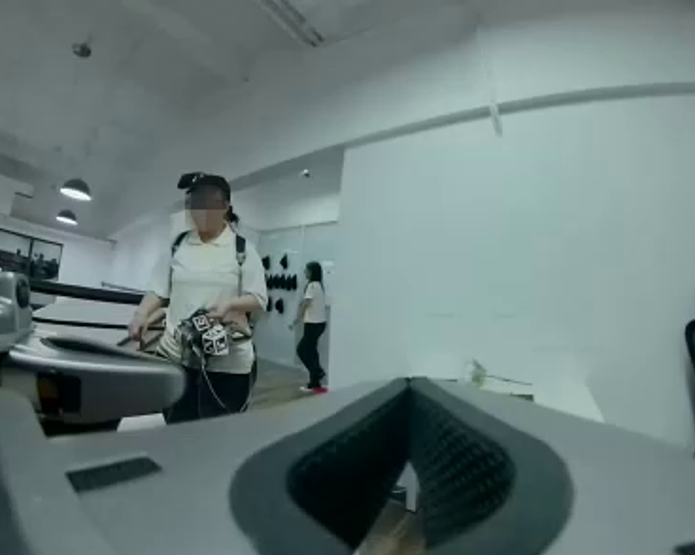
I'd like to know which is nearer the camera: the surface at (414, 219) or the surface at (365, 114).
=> The surface at (414, 219)
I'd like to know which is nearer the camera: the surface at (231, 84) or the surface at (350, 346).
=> The surface at (350, 346)
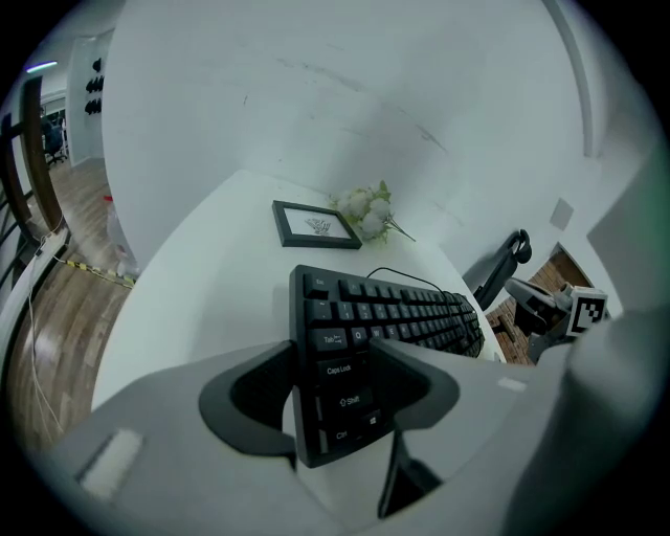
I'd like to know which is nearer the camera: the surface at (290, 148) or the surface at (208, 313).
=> The surface at (208, 313)
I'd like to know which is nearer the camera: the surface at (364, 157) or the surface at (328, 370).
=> The surface at (328, 370)
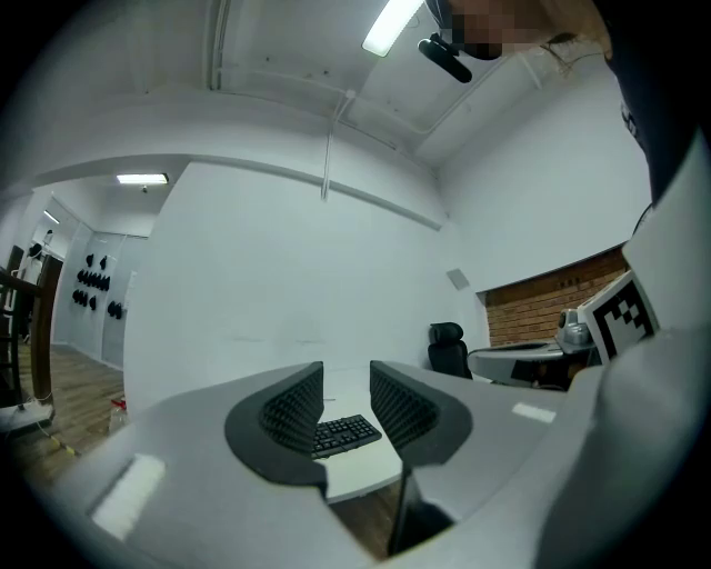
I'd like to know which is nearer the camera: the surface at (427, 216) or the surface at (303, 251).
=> The surface at (303, 251)
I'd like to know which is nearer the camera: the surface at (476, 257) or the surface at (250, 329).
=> The surface at (250, 329)
